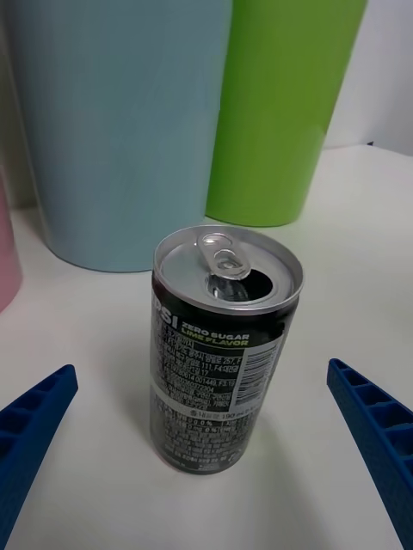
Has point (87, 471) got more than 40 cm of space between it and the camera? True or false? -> false
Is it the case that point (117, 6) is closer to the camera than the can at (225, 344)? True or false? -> false
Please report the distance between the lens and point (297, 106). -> roughly 30.3 cm
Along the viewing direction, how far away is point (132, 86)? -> roughly 20.2 cm
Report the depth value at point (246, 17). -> roughly 26.2 cm
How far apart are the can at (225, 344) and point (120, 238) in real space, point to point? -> roughly 18.1 cm
